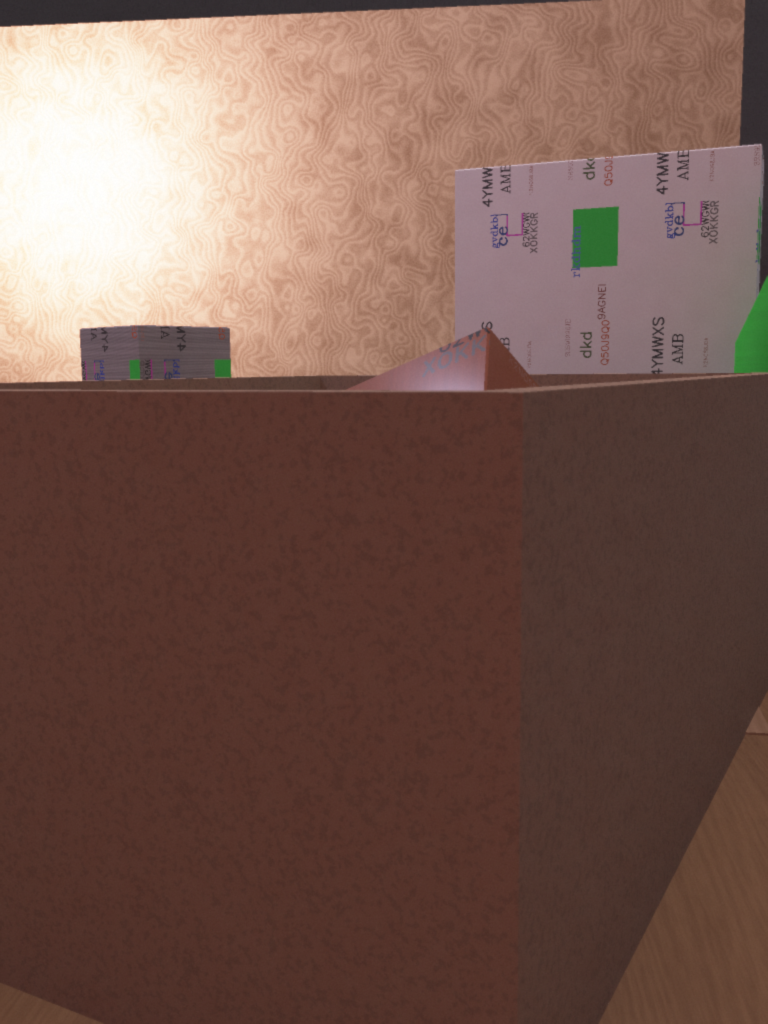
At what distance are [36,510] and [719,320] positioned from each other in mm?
500

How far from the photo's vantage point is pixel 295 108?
108.2cm

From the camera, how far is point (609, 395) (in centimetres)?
24.6

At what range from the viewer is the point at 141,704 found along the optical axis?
0.826 ft

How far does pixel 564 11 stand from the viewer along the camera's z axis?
1.04 meters

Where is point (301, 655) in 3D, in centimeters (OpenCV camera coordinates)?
(-1.8, 3.2, 22.7)

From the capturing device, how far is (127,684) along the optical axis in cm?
25.3

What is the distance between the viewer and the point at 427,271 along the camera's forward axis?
3.584ft

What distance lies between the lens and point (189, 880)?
0.25 meters

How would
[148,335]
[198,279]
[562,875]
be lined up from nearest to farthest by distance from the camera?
[562,875] → [148,335] → [198,279]

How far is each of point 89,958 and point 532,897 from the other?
0.13 m

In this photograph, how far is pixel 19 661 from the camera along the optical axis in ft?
0.89

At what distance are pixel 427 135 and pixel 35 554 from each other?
91.8 centimetres

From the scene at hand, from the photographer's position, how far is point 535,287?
2.232 feet

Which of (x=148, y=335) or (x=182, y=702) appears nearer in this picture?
(x=182, y=702)

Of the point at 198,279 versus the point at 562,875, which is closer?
the point at 562,875

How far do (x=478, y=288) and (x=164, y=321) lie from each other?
53.6 cm

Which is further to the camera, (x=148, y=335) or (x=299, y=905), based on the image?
(x=148, y=335)

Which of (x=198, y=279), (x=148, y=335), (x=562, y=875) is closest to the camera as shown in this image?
(x=562, y=875)

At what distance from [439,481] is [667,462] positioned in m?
0.12

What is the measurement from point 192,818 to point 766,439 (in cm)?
35.0

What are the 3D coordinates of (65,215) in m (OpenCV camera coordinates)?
(-0.353, -0.329, 1.122)

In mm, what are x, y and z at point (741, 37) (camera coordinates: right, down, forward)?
(364, -483, 1029)
